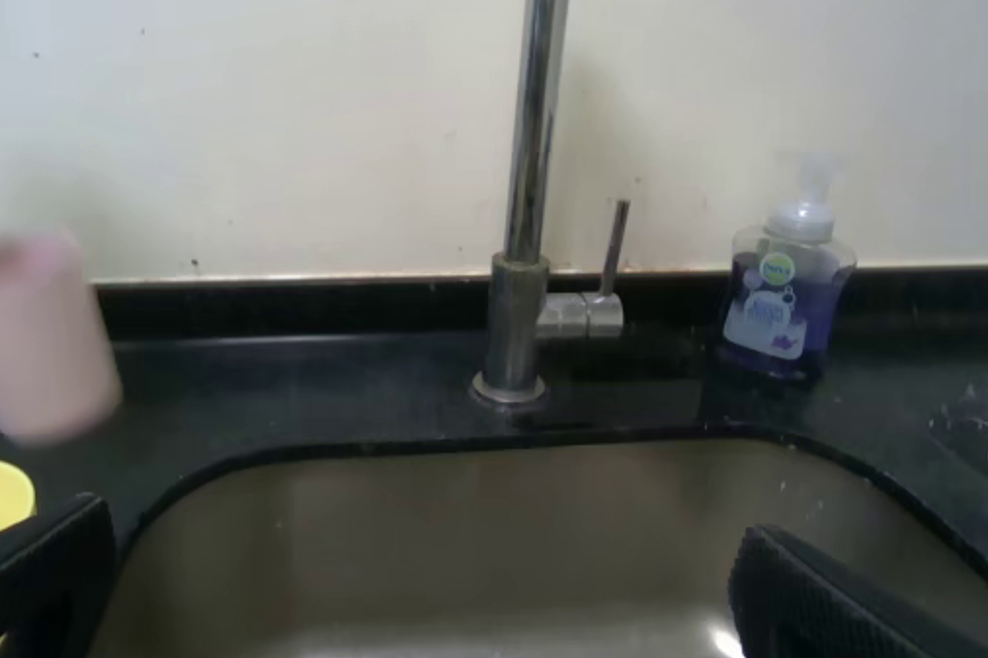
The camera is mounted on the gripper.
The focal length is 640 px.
Measured against the claw, the soap bottle located at (x=791, y=286) lies right.
Distance from the fingertips to the tap located at (x=528, y=198): 31 cm.
Ignoring sideways offset, the soap bottle located at (x=791, y=286) is ahead of the fingertips along the tool axis by 34 cm.
